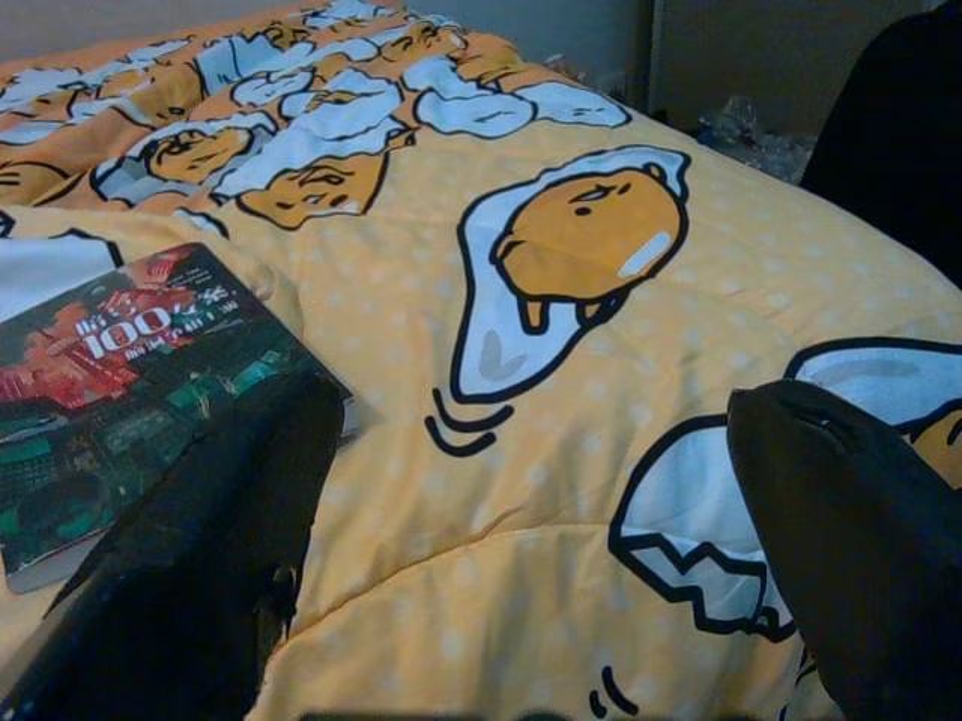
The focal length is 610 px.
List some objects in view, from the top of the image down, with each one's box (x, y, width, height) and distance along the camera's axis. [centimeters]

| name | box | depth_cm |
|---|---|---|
| clear plastic bag | [697, 96, 118, 89] | 103.5 |
| dark green book | [0, 245, 337, 347] | 30.2 |

